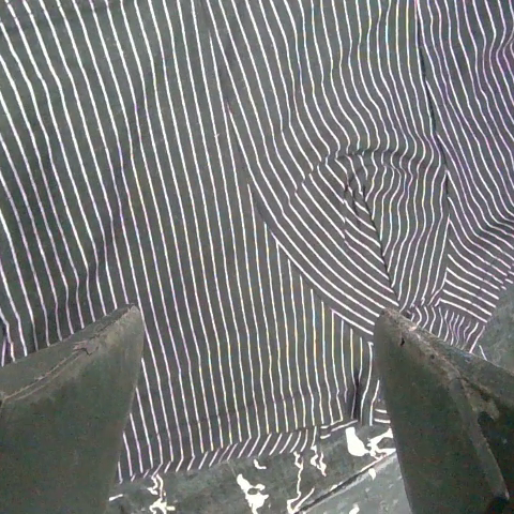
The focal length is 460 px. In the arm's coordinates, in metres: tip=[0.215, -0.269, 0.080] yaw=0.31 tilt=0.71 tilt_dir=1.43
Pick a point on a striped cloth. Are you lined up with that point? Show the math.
Striped cloth: pixel (267, 168)
Where the gripper would land if it went straight down: (207, 266)
Error right in the image ≈ 0.027 m
Error up in the image ≈ 0.043 m
Image right, in the arm's axes = (cos(yaw), sin(yaw)) = (cos(0.31), sin(0.31)) = (0.952, 0.305)
Image up, in the arm's axes = (-sin(yaw), cos(yaw)) = (-0.305, 0.952)
Move = error right · image right + error up · image up = 0.027 · (0.952, 0.305) + 0.043 · (-0.305, 0.952) = (0.013, 0.049) m
Target = tip + move = (0.215, -0.269) + (0.013, 0.049) = (0.228, -0.220) m
Distance to move = √(0.013² + 0.049²) = 0.051 m
Lined up (within 0.02 m)? 0.051 ≥ 0.02, so no
